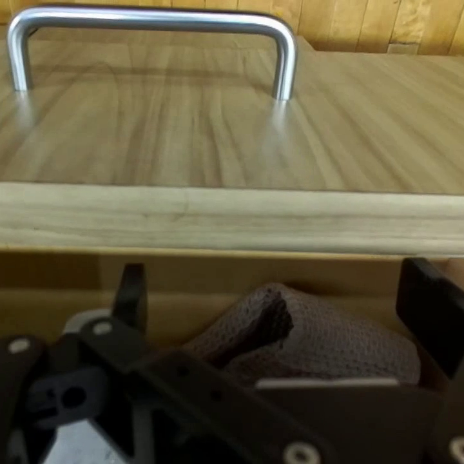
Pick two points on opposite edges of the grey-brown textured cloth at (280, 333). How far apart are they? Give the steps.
Physical span ≈ 12.2 cm
Opposite edges: (201, 334), (395, 333)
Span in the image = √((395 - 201)² + (334 - 333)²) = 194 px
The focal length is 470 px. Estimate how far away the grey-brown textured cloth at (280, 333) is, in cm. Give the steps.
Depth = focal length · physical span / span in the image = 470 · 12.2 / 194 = 29.6 cm
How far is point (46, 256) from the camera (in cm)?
26.6
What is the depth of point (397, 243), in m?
0.134
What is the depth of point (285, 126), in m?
0.163
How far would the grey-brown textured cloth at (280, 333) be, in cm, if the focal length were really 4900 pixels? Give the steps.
Depth = focal length · physical span / span in the image = 4900 · 12.2 / 194 = 308.1 cm
